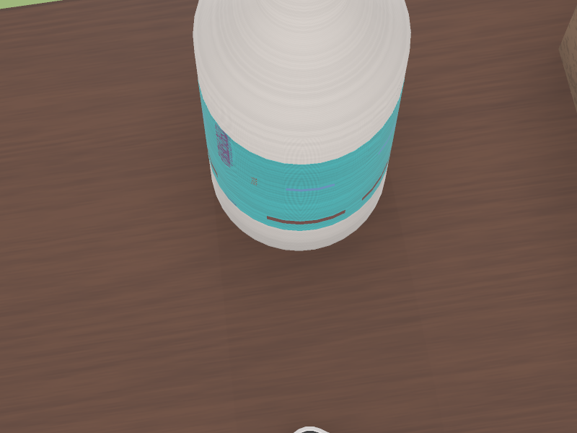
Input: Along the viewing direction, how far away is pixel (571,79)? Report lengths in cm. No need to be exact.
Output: 93
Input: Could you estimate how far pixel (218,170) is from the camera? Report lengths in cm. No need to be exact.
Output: 86
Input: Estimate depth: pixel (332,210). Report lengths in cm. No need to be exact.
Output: 86
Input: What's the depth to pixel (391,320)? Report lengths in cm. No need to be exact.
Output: 92
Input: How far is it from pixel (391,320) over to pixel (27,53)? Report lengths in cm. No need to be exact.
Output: 20
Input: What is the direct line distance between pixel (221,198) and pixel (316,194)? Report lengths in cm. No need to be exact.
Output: 9
